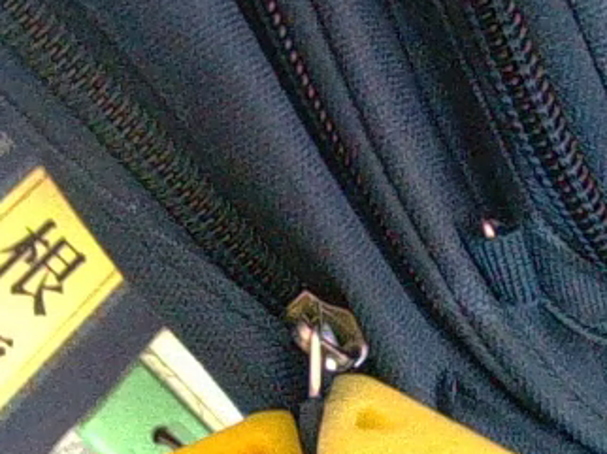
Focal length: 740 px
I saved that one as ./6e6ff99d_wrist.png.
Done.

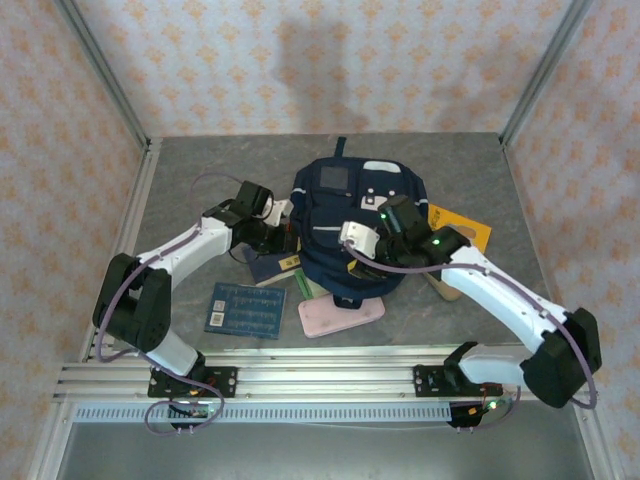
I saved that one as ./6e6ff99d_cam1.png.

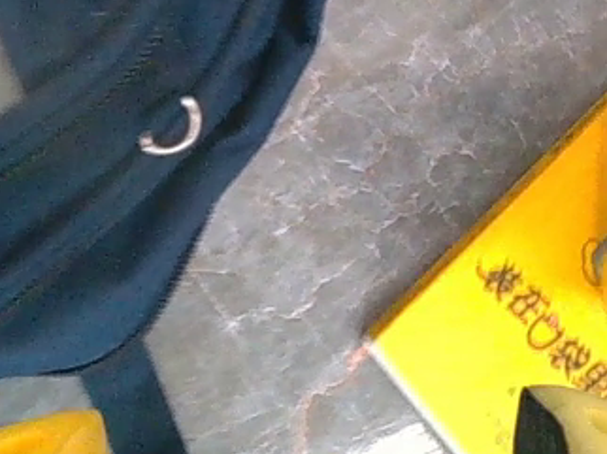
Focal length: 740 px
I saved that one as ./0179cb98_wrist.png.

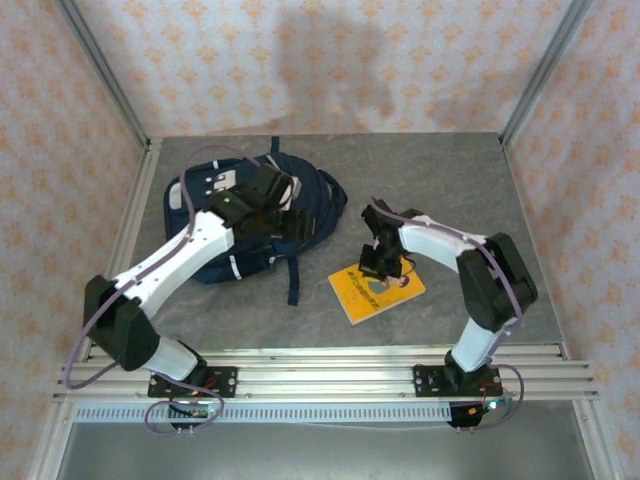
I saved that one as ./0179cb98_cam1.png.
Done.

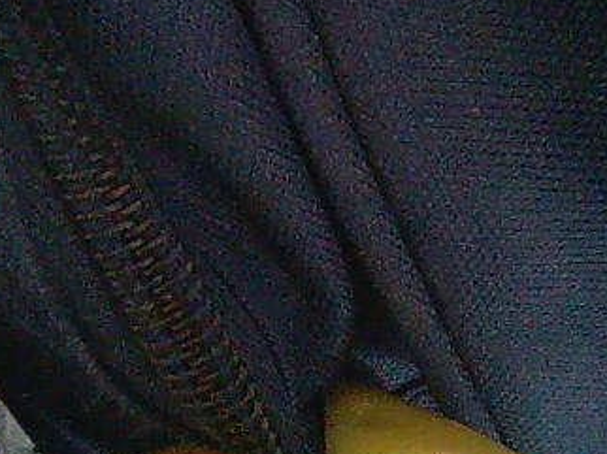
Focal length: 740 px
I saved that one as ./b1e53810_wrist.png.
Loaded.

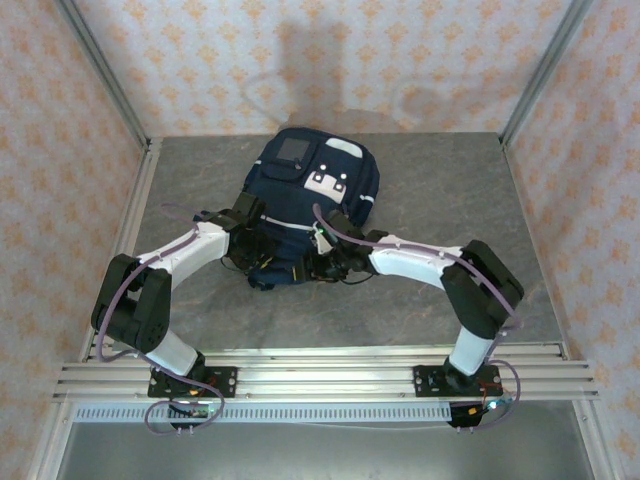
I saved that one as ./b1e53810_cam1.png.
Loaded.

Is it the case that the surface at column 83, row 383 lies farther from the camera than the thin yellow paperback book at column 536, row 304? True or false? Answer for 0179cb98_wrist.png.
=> False
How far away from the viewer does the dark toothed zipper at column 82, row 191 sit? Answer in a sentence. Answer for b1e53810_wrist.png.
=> The distance from the camera to the dark toothed zipper at column 82, row 191 is 7.0 cm.
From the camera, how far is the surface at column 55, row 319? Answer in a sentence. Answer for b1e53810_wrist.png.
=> Looking through the camera, the surface at column 55, row 319 is about 7.8 cm away.
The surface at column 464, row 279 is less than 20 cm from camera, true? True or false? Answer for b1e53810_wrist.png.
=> True
